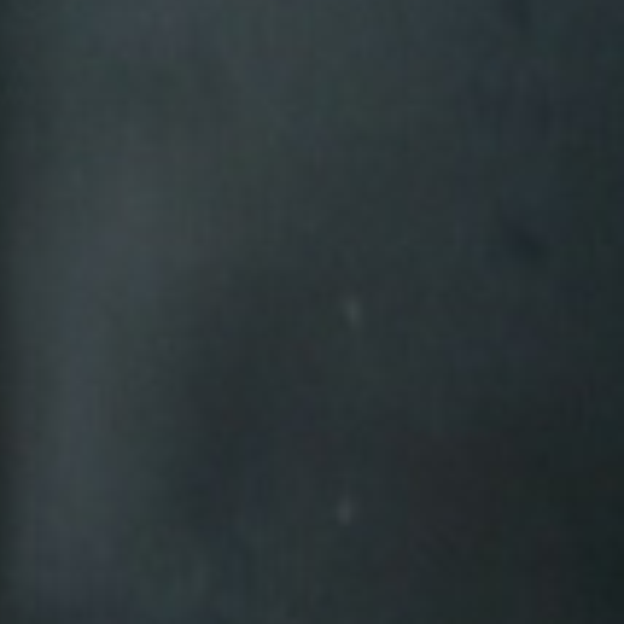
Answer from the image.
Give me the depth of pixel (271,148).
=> 0.093 meters
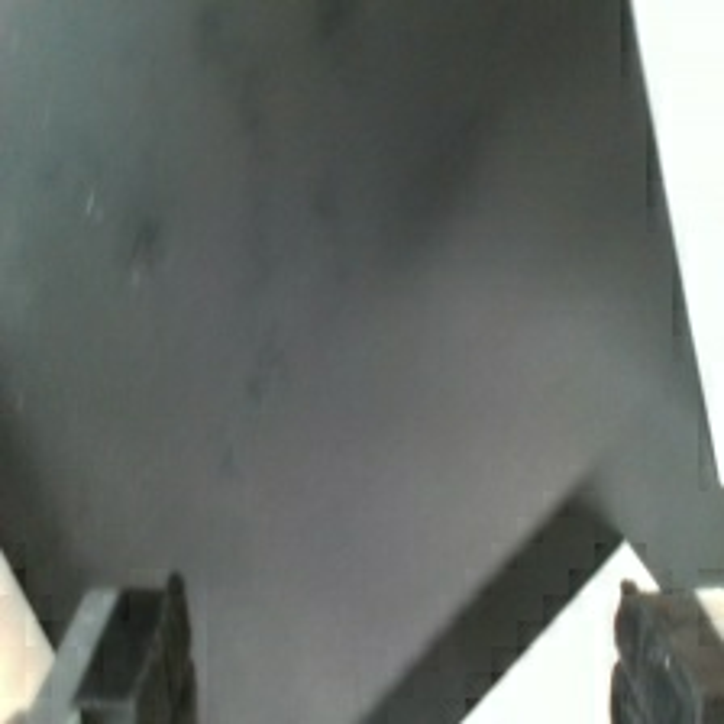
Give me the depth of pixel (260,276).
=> 0.144 meters
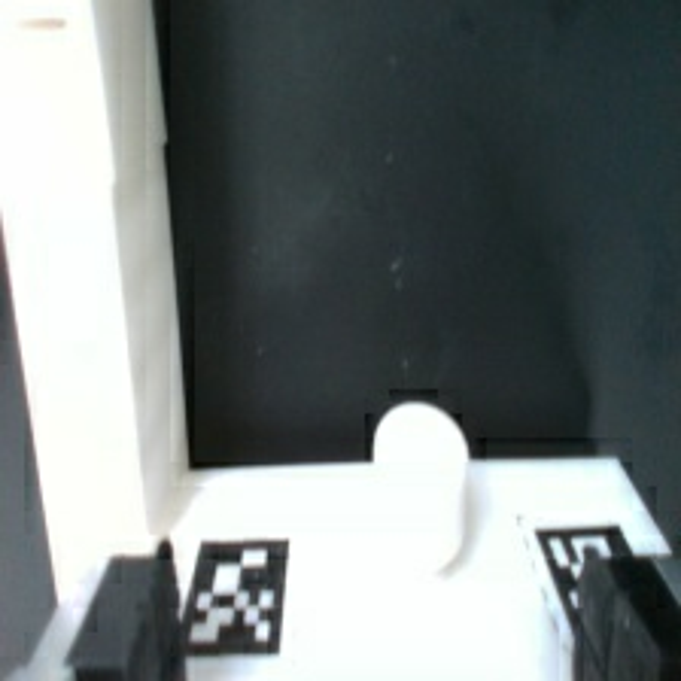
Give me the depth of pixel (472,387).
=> 0.129 meters
